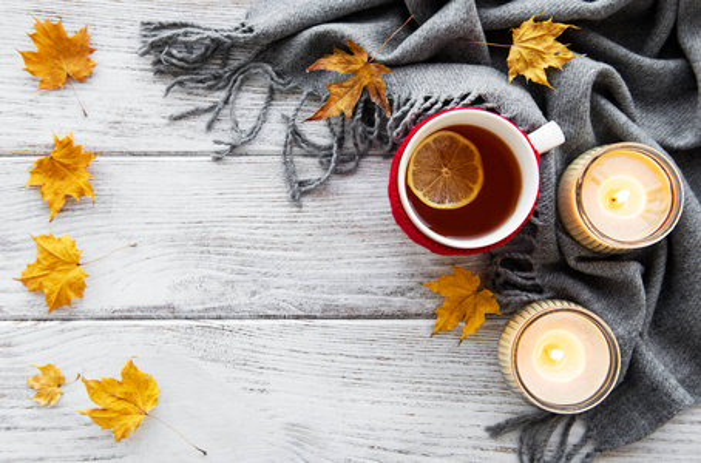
Query: How long is the yellow maple leaf at pixel 62,173, in m?
Result: 0.062 m.
Query: How wide does the hand have to open to take the lit candle at pixel 619,198, in m?
Result: 0.083 m.
Query: Determine the physical width of the lemon slice. Answer in m.
Result: 0.051 m.
